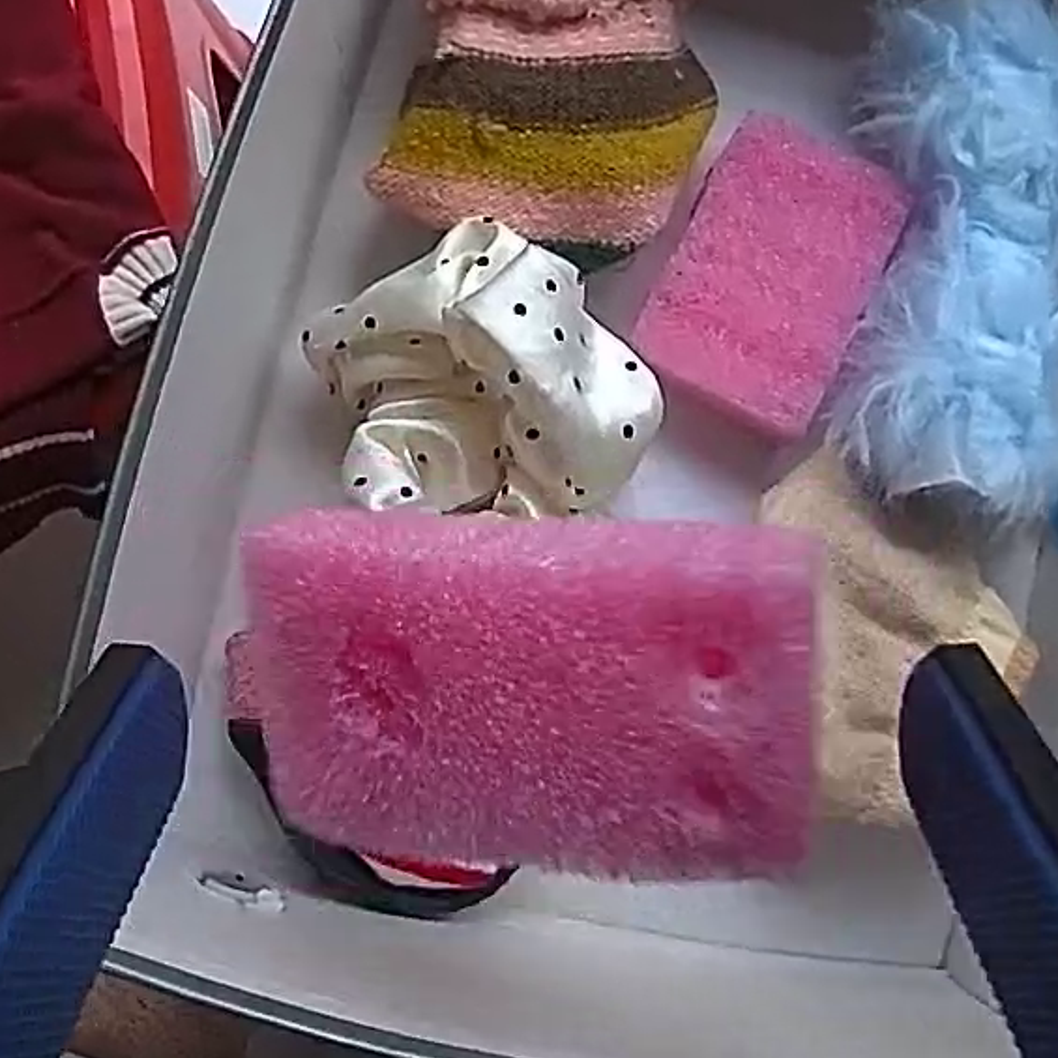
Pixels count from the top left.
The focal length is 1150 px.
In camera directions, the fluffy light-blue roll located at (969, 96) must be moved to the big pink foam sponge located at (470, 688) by 10.6 cm left, 9.2 cm down and 15.0 cm back.
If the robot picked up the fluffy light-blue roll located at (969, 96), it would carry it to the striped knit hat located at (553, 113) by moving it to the left in the frame.
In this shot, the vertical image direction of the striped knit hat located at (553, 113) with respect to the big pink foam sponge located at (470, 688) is up.
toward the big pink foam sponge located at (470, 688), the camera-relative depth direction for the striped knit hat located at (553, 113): closer
